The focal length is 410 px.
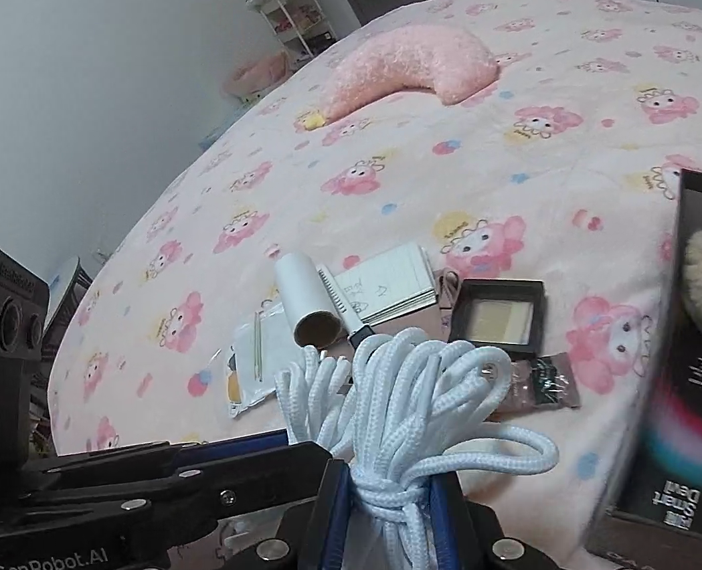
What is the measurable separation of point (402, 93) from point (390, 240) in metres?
0.406

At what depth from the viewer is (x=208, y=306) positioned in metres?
0.483

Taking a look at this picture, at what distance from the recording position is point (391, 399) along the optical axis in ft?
0.384

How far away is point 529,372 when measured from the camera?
0.833ft

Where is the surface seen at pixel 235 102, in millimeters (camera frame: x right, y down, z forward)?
(-665, -1064, 2150)

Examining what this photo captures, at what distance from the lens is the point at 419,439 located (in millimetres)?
107

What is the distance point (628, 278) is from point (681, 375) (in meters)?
0.111

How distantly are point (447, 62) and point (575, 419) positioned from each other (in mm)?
561

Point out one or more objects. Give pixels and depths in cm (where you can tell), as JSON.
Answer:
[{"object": "pink crescent cushion", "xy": [414, 67], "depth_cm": 63.1}, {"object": "white shelf", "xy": [287, 1]}]

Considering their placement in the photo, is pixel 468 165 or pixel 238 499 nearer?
pixel 238 499

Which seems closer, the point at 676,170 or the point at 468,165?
the point at 676,170

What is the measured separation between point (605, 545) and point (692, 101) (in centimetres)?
52.5

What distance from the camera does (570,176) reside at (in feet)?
1.199

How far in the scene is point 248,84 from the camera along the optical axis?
1.990m

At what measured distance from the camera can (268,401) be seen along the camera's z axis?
13.94 inches

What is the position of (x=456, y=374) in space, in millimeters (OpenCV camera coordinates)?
(31, 26, 119)

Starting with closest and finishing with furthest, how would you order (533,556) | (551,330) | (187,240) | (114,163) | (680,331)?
(533,556) < (680,331) < (551,330) < (187,240) < (114,163)

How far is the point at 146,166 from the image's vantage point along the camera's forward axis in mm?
1898
